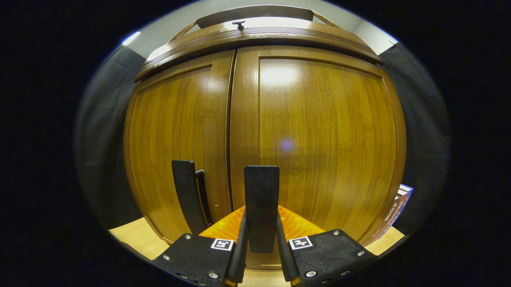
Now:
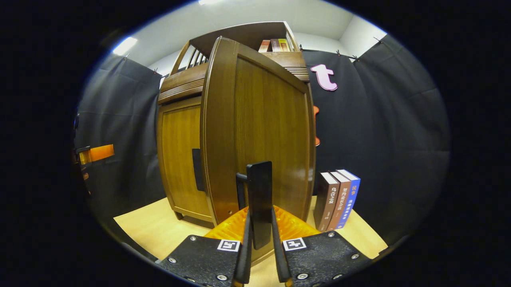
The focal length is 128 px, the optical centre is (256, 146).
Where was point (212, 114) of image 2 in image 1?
moved
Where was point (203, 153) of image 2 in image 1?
moved
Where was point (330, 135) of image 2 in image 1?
hidden
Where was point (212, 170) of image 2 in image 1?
moved
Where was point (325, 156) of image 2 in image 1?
hidden
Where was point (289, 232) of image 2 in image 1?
on the gripper
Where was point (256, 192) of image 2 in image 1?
on the gripper
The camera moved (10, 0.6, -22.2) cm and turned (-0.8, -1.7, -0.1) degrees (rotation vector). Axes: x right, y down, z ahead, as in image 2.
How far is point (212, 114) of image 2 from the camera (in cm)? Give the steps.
In image 1: it moved, so can't triangulate
Estimated depth ≈ 14.0 cm
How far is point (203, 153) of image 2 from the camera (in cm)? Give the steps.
In image 1: it moved, so can't triangulate
Estimated depth ≈ 13.8 cm
